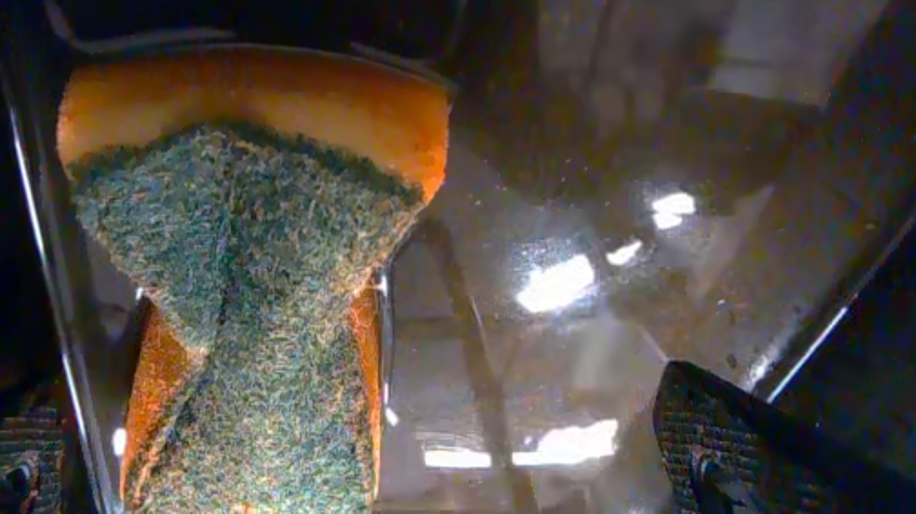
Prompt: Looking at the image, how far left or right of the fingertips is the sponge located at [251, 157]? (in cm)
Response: Left: 1.2 cm.

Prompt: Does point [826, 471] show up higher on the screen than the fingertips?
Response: No.

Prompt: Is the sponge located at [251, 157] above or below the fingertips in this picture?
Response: Above.

